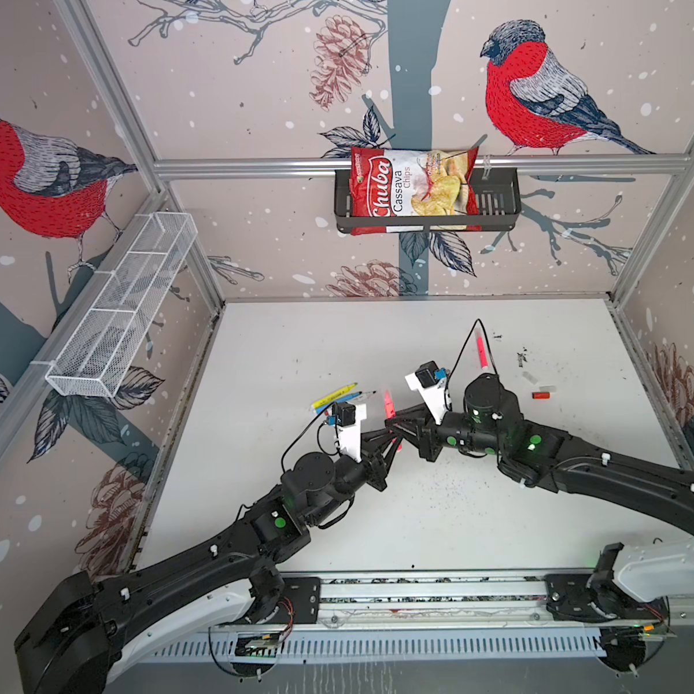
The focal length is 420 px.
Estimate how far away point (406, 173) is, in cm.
87.8
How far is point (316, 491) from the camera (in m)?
0.556
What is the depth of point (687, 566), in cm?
51.3
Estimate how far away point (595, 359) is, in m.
1.095
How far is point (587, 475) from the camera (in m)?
0.528
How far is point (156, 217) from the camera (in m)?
0.918
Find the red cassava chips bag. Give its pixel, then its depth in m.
(383, 181), 0.891 m
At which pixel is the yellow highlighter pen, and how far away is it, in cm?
(343, 390), 102.4 cm
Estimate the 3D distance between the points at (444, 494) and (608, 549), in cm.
30.9
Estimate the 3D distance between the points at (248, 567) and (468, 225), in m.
0.743
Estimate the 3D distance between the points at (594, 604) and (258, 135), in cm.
112.6
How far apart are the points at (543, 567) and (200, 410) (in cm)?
82.8
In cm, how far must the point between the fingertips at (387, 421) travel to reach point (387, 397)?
5.2
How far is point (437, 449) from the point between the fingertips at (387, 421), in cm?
10.4
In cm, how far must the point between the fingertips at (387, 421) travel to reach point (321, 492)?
19.5
